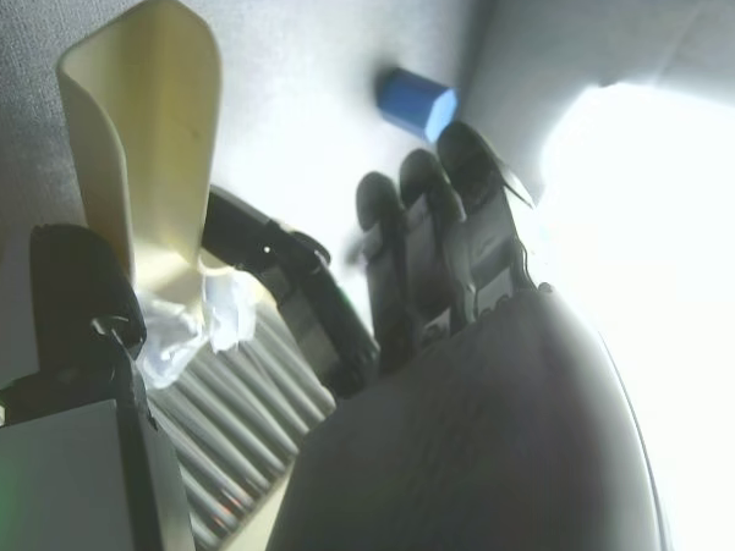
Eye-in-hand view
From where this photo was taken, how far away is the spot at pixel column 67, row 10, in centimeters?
10.7 cm
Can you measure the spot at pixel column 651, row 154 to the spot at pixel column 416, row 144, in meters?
0.168 m
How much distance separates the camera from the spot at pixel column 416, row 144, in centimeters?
30.9 cm
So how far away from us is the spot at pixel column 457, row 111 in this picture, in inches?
13.4 in
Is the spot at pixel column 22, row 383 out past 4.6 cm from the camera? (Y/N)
Y
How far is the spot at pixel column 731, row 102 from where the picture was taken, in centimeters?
22.7 cm
